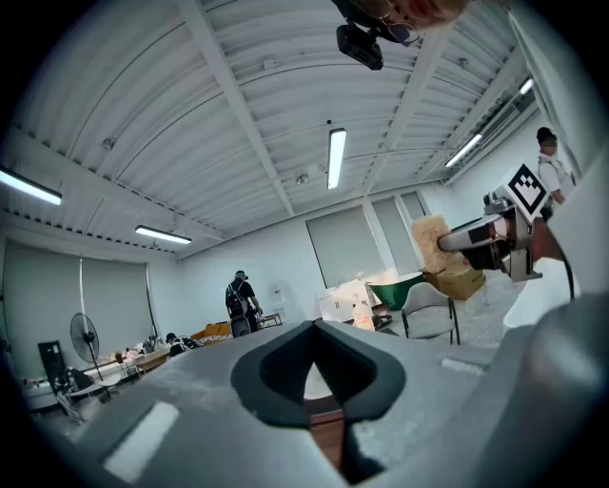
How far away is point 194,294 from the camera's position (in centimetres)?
317.2

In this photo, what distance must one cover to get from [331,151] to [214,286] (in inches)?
150.55

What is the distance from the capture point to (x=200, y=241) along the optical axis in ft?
10.690

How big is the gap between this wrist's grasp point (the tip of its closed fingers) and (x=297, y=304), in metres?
3.238

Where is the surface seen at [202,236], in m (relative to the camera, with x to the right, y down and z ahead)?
(-2.623, -0.280, 3.063)

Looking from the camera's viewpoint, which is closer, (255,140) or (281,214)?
(255,140)

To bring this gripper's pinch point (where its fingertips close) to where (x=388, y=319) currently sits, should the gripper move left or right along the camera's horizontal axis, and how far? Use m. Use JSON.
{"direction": "right", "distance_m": 1.339}

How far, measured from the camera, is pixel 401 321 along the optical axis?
1.936 meters

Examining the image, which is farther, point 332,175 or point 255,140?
point 332,175

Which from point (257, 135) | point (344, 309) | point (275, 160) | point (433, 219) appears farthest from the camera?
point (344, 309)

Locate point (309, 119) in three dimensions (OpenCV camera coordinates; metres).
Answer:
(0.016, -1.434, 1.278)

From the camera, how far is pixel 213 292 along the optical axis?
3191 millimetres

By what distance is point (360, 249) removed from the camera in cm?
329.9

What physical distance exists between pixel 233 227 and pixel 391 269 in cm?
393.9

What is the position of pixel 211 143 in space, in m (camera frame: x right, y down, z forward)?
(-1.044, -1.134, 1.168)

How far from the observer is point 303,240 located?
334.9 cm

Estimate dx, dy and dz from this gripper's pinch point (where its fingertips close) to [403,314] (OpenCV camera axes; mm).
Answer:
(912, 581, 1046)

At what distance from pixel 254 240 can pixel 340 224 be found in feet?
7.006

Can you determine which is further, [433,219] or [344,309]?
[344,309]

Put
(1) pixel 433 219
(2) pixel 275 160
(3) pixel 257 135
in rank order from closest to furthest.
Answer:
(1) pixel 433 219 → (3) pixel 257 135 → (2) pixel 275 160

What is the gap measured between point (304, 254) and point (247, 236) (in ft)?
4.842

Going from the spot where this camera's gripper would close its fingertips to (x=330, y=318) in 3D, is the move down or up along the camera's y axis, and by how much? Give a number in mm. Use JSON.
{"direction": "down", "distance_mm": 1300}

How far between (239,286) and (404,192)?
14.608 ft

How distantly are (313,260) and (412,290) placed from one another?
7.274 feet

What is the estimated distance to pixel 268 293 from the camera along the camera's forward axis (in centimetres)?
315.5

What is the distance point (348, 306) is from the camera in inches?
101.10

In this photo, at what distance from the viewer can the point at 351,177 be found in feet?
8.781
